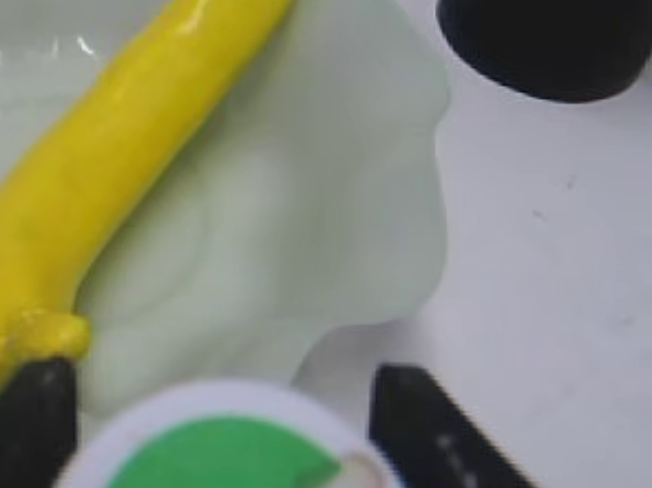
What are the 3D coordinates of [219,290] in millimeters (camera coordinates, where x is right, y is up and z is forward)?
(-30, -13, 306)

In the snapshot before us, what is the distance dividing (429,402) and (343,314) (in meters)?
0.149

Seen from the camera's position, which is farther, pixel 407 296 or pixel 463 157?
pixel 463 157

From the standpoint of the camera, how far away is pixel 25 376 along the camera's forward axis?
11.2 cm

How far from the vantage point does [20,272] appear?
24.5 centimetres

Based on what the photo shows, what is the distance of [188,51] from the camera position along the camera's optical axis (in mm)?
299

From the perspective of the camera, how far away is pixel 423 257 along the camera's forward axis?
0.885ft

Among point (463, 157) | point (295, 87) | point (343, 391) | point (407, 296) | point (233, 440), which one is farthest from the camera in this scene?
point (463, 157)

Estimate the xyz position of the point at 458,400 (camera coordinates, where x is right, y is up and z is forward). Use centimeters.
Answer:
(3.5, -4.2, 30.3)

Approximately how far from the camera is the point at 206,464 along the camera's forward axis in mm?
83

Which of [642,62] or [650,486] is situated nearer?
[650,486]

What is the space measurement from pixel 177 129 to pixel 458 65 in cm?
13.4

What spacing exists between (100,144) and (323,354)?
8.4cm

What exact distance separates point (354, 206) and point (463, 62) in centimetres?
12.1

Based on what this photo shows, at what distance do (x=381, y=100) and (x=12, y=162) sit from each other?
4.40 inches

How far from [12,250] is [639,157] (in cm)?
21.9

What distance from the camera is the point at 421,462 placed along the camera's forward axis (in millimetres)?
98

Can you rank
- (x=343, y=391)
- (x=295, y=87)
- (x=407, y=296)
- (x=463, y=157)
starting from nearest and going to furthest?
1. (x=407, y=296)
2. (x=343, y=391)
3. (x=295, y=87)
4. (x=463, y=157)

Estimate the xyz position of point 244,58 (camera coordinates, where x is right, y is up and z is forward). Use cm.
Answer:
(-2.4, 5.4, 31.3)

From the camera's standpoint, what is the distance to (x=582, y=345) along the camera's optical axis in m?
0.322

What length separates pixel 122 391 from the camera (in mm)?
280

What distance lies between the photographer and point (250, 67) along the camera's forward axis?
1.079 feet
